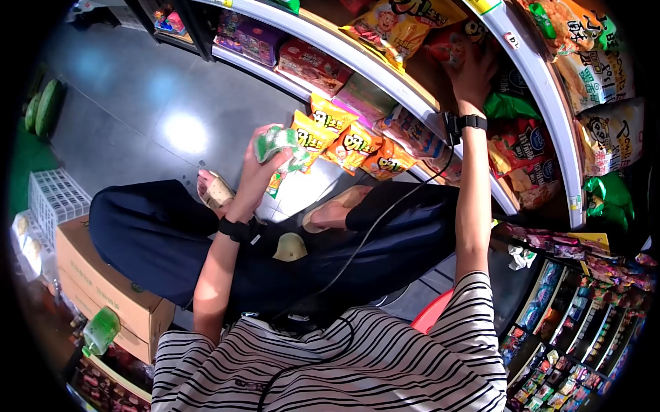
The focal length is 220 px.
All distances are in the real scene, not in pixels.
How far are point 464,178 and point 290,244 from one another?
1.893 feet

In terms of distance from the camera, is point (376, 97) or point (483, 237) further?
point (376, 97)

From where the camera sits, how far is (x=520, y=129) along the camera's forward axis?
31.9 centimetres

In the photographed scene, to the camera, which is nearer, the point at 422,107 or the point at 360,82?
the point at 422,107

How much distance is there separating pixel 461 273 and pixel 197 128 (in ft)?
2.844

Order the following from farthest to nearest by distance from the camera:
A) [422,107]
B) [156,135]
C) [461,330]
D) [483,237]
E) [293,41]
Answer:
[156,135] > [293,41] > [422,107] > [483,237] > [461,330]

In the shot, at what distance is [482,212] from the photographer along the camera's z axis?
0.313 metres

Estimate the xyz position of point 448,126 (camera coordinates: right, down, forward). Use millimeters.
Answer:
(224, -151, 344)

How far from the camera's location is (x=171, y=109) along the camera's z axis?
0.567 metres

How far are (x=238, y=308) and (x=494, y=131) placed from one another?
71.5cm

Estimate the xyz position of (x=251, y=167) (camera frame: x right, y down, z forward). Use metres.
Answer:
(-0.132, -0.064, 0.340)

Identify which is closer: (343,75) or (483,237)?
(483,237)

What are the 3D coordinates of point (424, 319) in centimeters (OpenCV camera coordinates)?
(24.3, 30.0, 46.7)

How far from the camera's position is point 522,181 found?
0.430 meters

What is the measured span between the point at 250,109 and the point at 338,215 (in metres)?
0.484

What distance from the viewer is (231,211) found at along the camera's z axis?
0.340 metres

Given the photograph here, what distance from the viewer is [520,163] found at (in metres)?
0.357

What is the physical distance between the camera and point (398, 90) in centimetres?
37.0

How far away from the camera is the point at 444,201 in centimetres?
39.1

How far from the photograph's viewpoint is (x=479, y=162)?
0.307 m

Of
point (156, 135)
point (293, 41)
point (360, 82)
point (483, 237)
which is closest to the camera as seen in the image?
point (483, 237)

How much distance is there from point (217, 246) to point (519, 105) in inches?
25.39

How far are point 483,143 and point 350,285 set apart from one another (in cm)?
38.2
